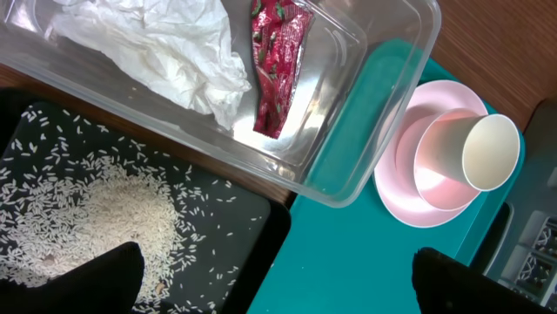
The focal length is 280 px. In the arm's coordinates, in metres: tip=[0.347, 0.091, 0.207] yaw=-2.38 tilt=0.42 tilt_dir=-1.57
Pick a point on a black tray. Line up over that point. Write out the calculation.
Black tray: pixel (239, 218)
Where the gripper would land: (219, 160)
Gap right in the picture ~ 0.021 m
Gap up in the picture ~ -0.068 m
Picture right, in the arm's axes = (cos(yaw), sin(yaw)) = (cos(-2.38), sin(-2.38)) = (-0.724, -0.690)
Picture up, in the arm's axes = (-sin(yaw), cos(yaw)) = (0.690, -0.724)
Move = gap right * picture right + gap up * picture up = 0.021 * (-0.724, -0.690) + (-0.068) * (0.690, -0.724) = (-0.062, 0.035) m
New position = tip + move = (0.347, 0.091) + (-0.062, 0.035) = (0.285, 0.126) m
Distance to move = sqrt((-0.062)**2 + 0.035**2) = 0.071 m
Lined up before the move (within 0.02 m)? 0.071 >= 0.02, so no
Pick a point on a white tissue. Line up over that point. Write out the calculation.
White tissue: pixel (165, 53)
Where the gripper would land: (219, 160)
Gap right in the picture ~ -0.046 m
Gap up in the picture ~ 0.097 m
Picture right, in the arm's axes = (cos(yaw), sin(yaw)) = (cos(-2.38), sin(-2.38)) = (-0.724, -0.690)
Picture up, in the arm's axes = (-sin(yaw), cos(yaw)) = (0.690, -0.724)
Move = gap right * picture right + gap up * picture up = -0.046 * (-0.724, -0.690) + 0.097 * (0.690, -0.724) = (0.100, -0.038) m
New position = tip + move = (0.347, 0.091) + (0.100, -0.038) = (0.447, 0.053) m
Distance to move = sqrt(0.100**2 + (-0.038)**2) = 0.107 m
Lined up before the move (within 0.02 m)? 0.107 >= 0.02, so no
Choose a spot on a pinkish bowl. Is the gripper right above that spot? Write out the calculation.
Pinkish bowl: pixel (449, 193)
Where the gripper would land: (219, 160)
Gap right in the picture ~ 0.301 m
Gap up in the picture ~ -0.055 m
Picture right, in the arm's axes = (cos(yaw), sin(yaw)) = (cos(-2.38), sin(-2.38)) = (-0.724, -0.690)
Picture up, in the arm's axes = (-sin(yaw), cos(yaw)) = (0.690, -0.724)
Move = gap right * picture right + gap up * picture up = 0.301 * (-0.724, -0.690) + (-0.055) * (0.690, -0.724) = (-0.256, -0.168) m
New position = tip + move = (0.347, 0.091) + (-0.256, -0.168) = (0.091, -0.077) m
Distance to move = sqrt((-0.256)**2 + (-0.168)**2) = 0.306 m
Lined up (within 0.02 m)? 0.306 >= 0.02, so no
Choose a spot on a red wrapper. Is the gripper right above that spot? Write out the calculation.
Red wrapper: pixel (277, 73)
Where the gripper would land: (219, 160)
Gap right in the picture ~ 0.050 m
Gap up in the picture ~ 0.083 m
Picture right, in the arm's axes = (cos(yaw), sin(yaw)) = (cos(-2.38), sin(-2.38)) = (-0.724, -0.690)
Picture up, in the arm's axes = (-sin(yaw), cos(yaw)) = (0.690, -0.724)
Move = gap right * picture right + gap up * picture up = 0.050 * (-0.724, -0.690) + 0.083 * (0.690, -0.724) = (0.021, -0.095) m
New position = tip + move = (0.347, 0.091) + (0.021, -0.095) = (0.368, -0.004) m
Distance to move = sqrt(0.021**2 + (-0.095)**2) = 0.097 m
Lined up (within 0.02 m)? 0.097 >= 0.02, so no
